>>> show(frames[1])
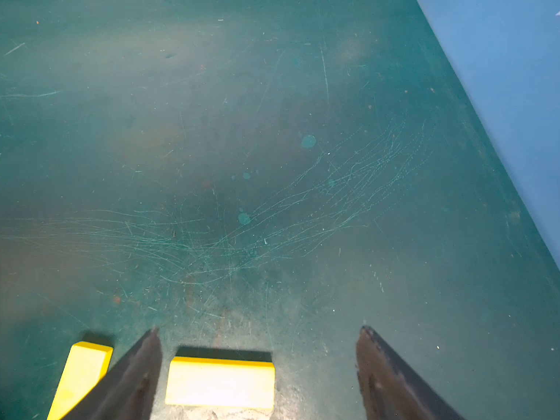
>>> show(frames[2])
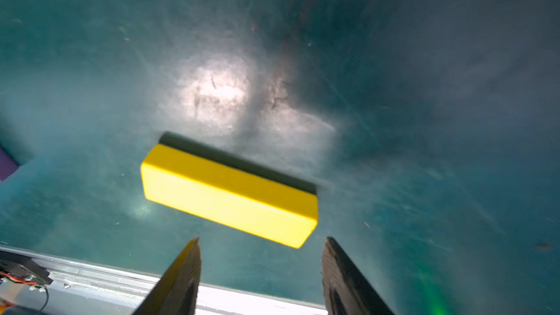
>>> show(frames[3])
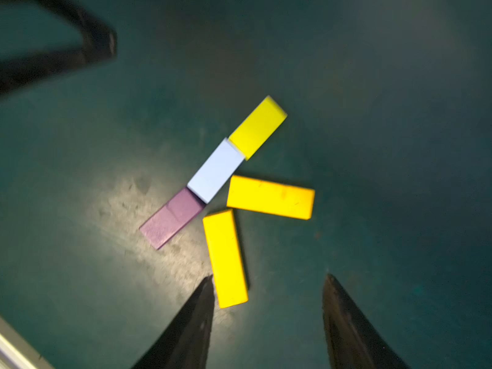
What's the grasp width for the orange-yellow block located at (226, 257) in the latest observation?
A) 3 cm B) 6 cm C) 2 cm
A

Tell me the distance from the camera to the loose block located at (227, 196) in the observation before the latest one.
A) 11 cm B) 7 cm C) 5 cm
A

